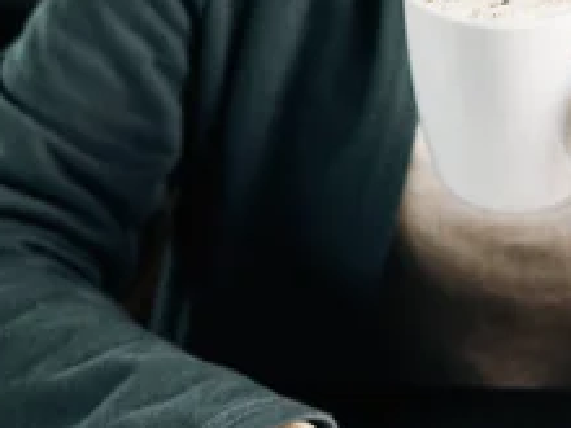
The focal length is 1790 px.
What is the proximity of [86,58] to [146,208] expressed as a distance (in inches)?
4.9

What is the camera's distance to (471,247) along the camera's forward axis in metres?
1.23

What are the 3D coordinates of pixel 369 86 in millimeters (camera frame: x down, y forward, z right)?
(-85, 1196, 56)

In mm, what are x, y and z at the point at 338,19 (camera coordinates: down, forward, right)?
(-130, 1198, 36)

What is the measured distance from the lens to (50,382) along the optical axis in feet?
3.31

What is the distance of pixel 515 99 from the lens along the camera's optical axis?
856 millimetres

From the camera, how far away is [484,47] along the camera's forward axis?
33.0 inches

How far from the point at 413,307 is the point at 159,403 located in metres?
0.35

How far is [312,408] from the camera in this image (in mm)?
967

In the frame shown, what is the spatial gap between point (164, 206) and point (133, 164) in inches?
6.6

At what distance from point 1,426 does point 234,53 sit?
339mm

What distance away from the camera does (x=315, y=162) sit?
1.23 m

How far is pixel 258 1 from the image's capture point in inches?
47.4

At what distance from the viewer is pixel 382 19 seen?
1187mm

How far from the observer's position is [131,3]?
3.83 feet

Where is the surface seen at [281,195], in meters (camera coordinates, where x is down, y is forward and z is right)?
(-0.01, 1.26, 0.00)
